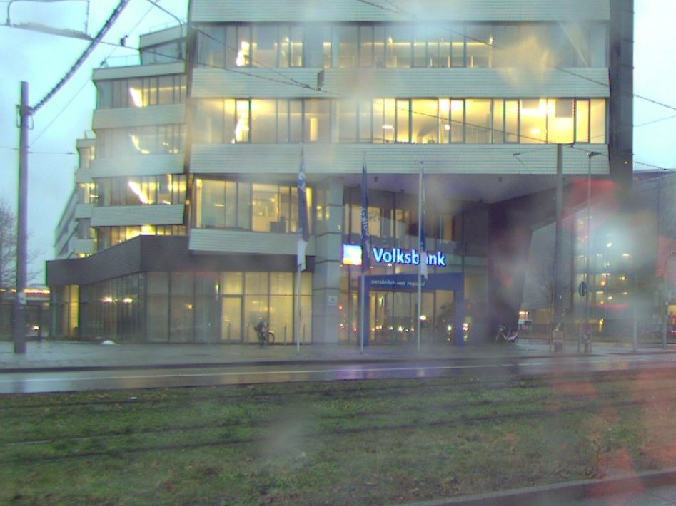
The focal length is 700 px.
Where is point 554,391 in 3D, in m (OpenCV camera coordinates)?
(4.00, 2.46, 12.51)

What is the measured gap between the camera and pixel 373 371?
15.9m

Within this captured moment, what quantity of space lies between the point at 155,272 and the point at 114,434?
3286 centimetres

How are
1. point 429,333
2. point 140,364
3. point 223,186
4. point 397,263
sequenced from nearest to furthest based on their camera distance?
point 140,364 → point 223,186 → point 429,333 → point 397,263

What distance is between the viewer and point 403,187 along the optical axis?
40157mm

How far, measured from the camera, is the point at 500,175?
35.8 metres

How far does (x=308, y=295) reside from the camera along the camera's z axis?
38706 mm

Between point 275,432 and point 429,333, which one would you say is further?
point 429,333

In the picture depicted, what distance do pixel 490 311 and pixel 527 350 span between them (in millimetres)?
16657

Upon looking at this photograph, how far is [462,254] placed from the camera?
41787 mm

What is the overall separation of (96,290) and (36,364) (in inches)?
1326

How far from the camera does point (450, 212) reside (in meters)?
46.9

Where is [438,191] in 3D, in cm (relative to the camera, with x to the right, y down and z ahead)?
(587, -347, 4092)

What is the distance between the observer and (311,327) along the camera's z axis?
37984 millimetres

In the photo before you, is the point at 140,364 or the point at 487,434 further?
the point at 140,364

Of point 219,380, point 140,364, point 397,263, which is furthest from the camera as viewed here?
point 397,263

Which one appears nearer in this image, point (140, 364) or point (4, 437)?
point (4, 437)

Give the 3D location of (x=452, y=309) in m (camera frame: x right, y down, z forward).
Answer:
(6.37, 3.01, 38.59)

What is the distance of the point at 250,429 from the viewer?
8493mm

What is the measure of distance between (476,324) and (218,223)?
1626 centimetres

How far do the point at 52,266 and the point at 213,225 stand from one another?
24884 millimetres

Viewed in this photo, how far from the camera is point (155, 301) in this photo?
40277 millimetres

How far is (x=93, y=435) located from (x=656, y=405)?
7817mm
